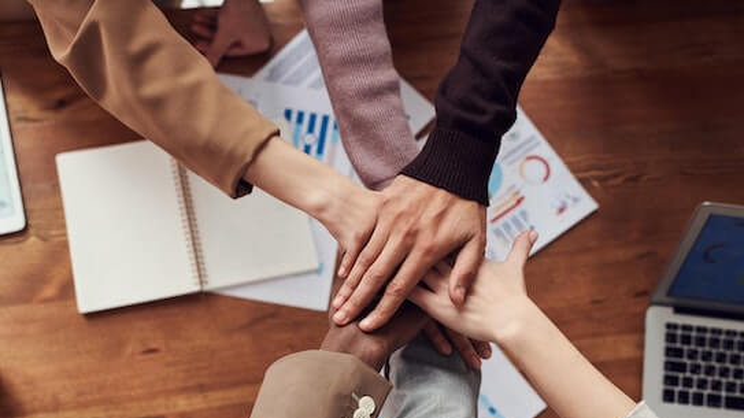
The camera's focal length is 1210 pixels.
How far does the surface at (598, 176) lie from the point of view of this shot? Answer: Approximately 1.54 m
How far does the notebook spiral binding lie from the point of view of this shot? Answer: Approximately 1.48 m
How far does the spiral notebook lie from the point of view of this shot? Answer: Approximately 1.48 m
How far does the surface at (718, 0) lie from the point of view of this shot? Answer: Approximately 1.60 m
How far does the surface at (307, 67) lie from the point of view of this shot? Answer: Approximately 1.54 m
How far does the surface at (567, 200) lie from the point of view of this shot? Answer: Approximately 1.53 m
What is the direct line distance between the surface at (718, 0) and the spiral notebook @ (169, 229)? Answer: Approximately 0.78 m
